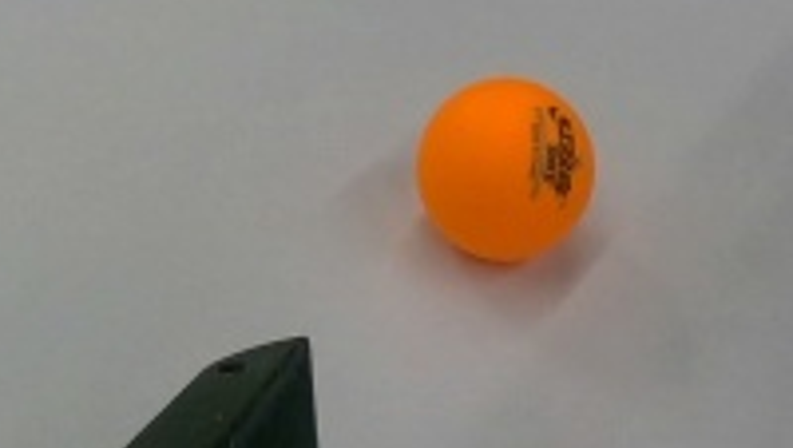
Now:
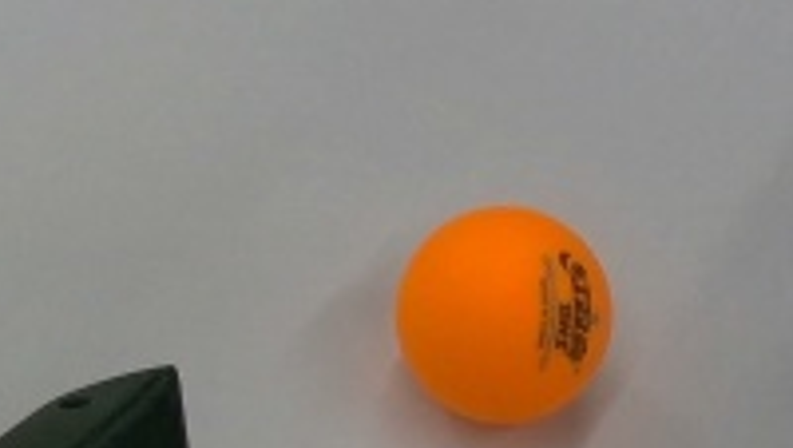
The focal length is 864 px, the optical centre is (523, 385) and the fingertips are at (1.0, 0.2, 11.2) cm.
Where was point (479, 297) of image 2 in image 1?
[482, 147]
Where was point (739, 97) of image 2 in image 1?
[722, 33]
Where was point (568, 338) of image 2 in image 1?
[555, 174]
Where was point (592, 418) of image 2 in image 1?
[581, 266]
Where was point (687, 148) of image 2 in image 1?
[673, 71]
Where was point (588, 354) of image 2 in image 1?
[572, 191]
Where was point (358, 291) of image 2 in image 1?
[385, 165]
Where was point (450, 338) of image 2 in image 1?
[459, 186]
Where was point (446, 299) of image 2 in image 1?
[455, 152]
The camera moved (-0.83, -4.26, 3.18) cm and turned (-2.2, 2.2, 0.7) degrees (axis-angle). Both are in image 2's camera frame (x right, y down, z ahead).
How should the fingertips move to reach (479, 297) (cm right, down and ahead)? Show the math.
Match in image 1: (482, 147)
Lens distortion: small
Corrected for the turn = (482, 147) rotated by (2.2, -2.2, -0.7) degrees = (445, 111)
Parallax in y = 111 − 297 = -186 px
Pixels from centre = 111 − 385 = -274 px
Depth = (focal length × move down − pixels from centre × move ahead) ÷ parallax = (864 × (-4.26) − (-274) × 3.18) ÷ (-186) = (-3680.64 − (-871.32)) ÷ (-186) = -2809.32 ÷ (-186) = 15.1 cm
Right of the camera = (x − centre x) × depth ÷ focal length = (479 − 523) × 15.1 ÷ 864 = -0.8 cm
Down from the camera = (y − centre y) × depth ÷ focal length = (297 − 385) × 15.1 ÷ 864 = -1.5 cm
Offset = (right, down, depth) − fingertips = (-0.8, -1.5, 15.1) − (1.0, 0.2, 11.2) = (-1.8, -1.7, 3.9) cm
If I closed now, would that point be between the fingertips? no
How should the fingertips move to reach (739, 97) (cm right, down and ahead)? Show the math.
Match in image 1: (722, 33)
Lens distortion: small
Corrected for the turn = (722, 33) rotated by (2.2, -2.2, -0.7) degrees = (686, -6)
Parallax in y = -6 − 97 = -103 px
Pixels from centre = -6 − 385 = -391 px
Depth = (focal length × move down − pixels from centre × move ahead) ÷ parallax = (864 × (-4.26) − (-391) × 3.18) ÷ (-103) = (-3680.64 − (-1243.38)) ÷ (-103) = -2437.26 ÷ (-103) = 23.7 cm
Right of the camera = (x − centre x) × depth ÷ focal length = (739 − 523) × 23.7 ÷ 864 = 5.9 cm
Down from the camera = (y − centre y) × depth ÷ focal length = (97 − 385) × 23.7 ÷ 864 = -7.9 cm
Offset = (right, down, depth) − fingertips = (5.9, -7.9, 23.7) − (1.0, 0.2, 11.2) = (4.9, -8.1, 12.5) cm
If I closed now, would that point be between the fingertips? no
